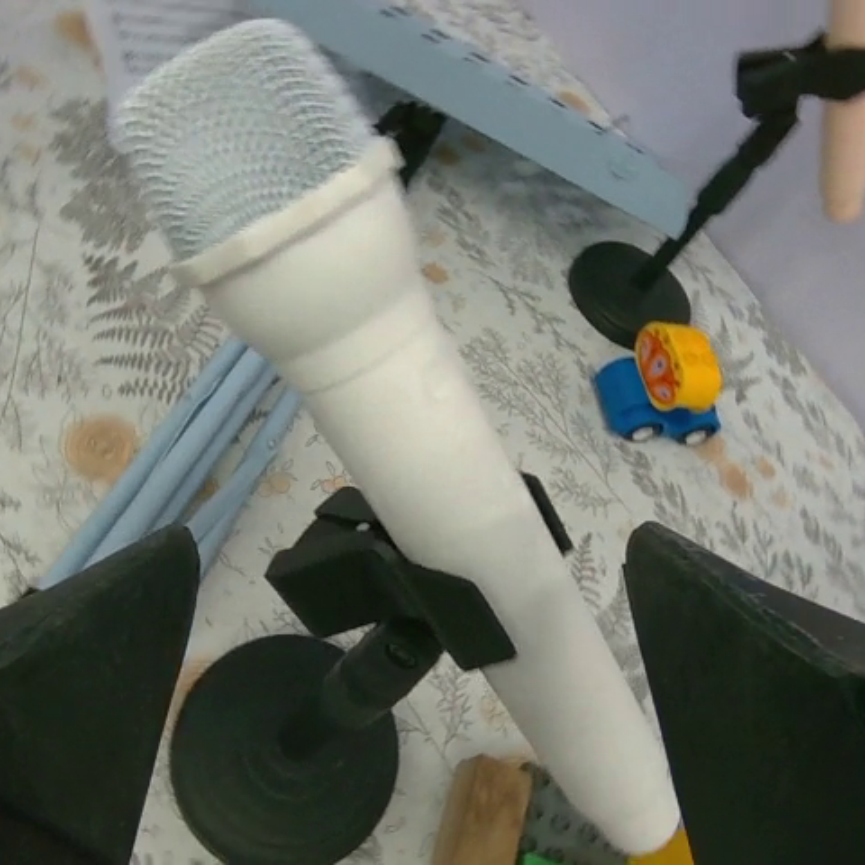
**Question:** Dragging both straight at the camera, does the white microphone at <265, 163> reach it before the yellow toy block at <674, 355>? Answer in JSON.
**Answer:** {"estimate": "yes"}

**Question:** Packing a shelf left to right in the order shown in the photo, does the yellow toy block at <674, 355> go in before or after the white microphone? Answer in JSON.
**Answer:** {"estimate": "after"}

**Question:** If the gripper always grabs whichever remaining object is closest to the camera, would it grab the white microphone earlier than the yellow toy block at <674, 355>? Answer in JSON.
**Answer:** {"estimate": "yes"}

**Question:** If this photo were mirrored by mistake, on which side of the yellow toy block at <674, 355> would the white microphone appear, right or left? Answer in JSON.
**Answer:** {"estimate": "right"}

